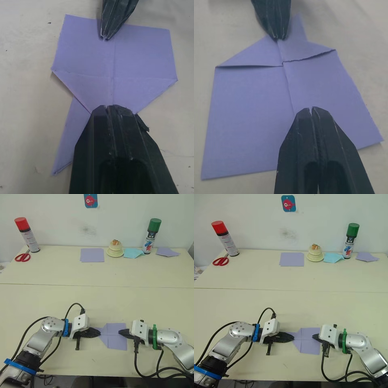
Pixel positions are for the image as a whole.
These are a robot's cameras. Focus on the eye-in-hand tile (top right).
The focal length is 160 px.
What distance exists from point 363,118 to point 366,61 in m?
0.06

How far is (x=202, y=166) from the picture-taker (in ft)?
0.28

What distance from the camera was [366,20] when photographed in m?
0.17

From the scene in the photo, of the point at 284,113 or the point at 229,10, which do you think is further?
the point at 229,10

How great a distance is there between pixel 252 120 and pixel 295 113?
2.8cm

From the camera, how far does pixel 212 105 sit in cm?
10.2

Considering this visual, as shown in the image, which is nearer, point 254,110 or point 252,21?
point 254,110

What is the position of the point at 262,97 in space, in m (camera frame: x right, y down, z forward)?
(-0.020, 0.000, 0.109)

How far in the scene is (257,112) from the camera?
10.4cm

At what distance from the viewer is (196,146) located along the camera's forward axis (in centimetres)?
8.9

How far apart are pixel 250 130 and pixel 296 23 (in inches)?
4.41

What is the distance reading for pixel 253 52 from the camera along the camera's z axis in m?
0.13

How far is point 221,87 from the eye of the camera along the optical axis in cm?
11.0

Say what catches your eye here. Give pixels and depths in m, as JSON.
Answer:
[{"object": "sheet", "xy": [250, 105], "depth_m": 0.105}]

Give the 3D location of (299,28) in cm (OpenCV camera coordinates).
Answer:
(0.8, -6.5, 15.1)

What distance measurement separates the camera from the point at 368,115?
11.1cm

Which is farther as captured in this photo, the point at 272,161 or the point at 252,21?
the point at 252,21

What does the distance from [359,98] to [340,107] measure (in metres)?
0.02
